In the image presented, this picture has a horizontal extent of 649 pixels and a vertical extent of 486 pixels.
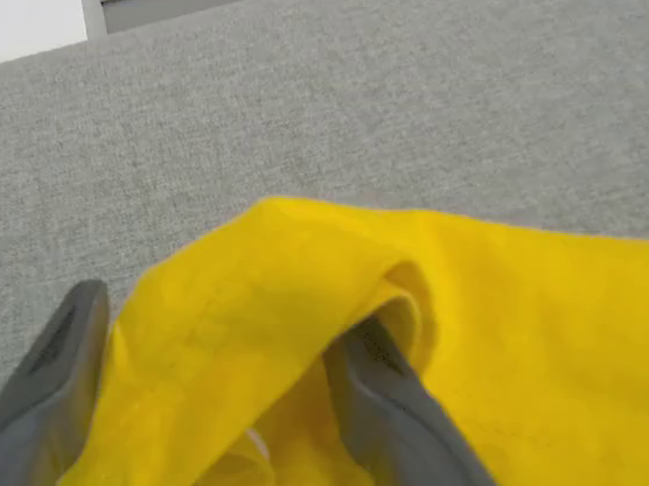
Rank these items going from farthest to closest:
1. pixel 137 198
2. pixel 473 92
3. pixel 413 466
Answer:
pixel 473 92 → pixel 137 198 → pixel 413 466

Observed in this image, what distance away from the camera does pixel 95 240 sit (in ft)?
0.418

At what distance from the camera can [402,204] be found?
13.9 centimetres

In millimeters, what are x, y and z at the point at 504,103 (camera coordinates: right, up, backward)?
(44, 35, -157)

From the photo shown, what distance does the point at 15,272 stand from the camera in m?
0.121

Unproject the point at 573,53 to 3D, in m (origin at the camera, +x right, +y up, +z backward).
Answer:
(0.064, 0.050, -0.169)

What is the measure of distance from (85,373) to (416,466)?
0.048m

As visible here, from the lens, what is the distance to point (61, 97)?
0.500ft

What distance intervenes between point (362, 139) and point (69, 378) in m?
0.096

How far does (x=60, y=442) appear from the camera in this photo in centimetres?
7.2

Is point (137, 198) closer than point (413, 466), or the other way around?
point (413, 466)

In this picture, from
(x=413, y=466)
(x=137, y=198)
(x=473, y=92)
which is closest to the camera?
(x=413, y=466)

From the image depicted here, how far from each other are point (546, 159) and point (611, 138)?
1.7 cm

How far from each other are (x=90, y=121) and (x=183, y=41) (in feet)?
0.130

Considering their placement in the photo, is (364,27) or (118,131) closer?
(118,131)

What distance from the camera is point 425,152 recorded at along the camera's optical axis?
0.484 ft

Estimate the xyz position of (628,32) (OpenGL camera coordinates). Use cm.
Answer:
(8.0, 5.7, -17.5)

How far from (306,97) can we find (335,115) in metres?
0.010

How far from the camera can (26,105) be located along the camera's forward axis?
150 mm

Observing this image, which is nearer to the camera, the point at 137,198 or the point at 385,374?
the point at 385,374

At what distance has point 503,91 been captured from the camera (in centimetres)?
16.0

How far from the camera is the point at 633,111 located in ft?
0.519

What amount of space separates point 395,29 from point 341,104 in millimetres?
34
